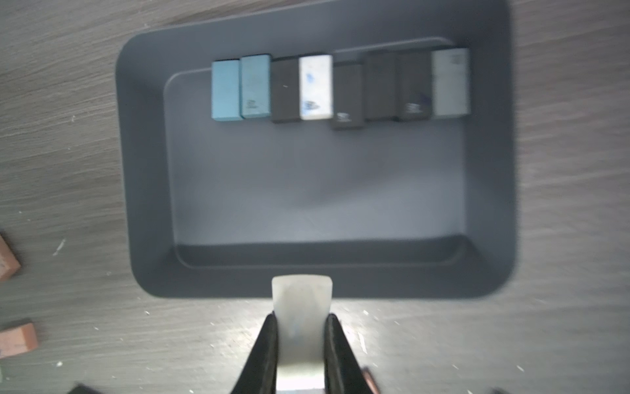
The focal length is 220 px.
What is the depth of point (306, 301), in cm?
9.4
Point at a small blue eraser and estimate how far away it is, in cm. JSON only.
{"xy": [254, 64], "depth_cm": 18.0}
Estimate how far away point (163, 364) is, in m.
0.220
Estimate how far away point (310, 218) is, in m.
0.188
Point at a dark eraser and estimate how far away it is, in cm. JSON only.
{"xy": [346, 73], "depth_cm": 17.1}
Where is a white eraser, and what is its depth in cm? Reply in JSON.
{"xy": [316, 66], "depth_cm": 17.3}
